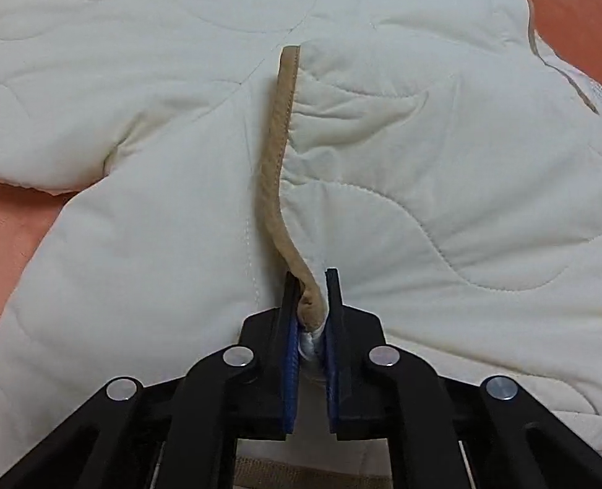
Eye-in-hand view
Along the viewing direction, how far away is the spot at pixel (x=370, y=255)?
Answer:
0.128 m.
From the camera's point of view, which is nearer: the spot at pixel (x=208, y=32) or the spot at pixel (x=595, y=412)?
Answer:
Should be the spot at pixel (x=595, y=412).
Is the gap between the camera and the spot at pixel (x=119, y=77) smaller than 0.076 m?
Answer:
no
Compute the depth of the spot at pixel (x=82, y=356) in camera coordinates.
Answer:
The spot at pixel (x=82, y=356) sits about 0.100 m away.
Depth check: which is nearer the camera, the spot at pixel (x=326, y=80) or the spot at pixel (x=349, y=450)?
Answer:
That would be the spot at pixel (x=349, y=450).
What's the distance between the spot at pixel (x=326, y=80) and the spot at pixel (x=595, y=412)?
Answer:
Somewhere around 0.189 m.
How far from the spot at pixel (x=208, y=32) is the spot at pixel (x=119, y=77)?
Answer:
The distance is about 0.049 m.
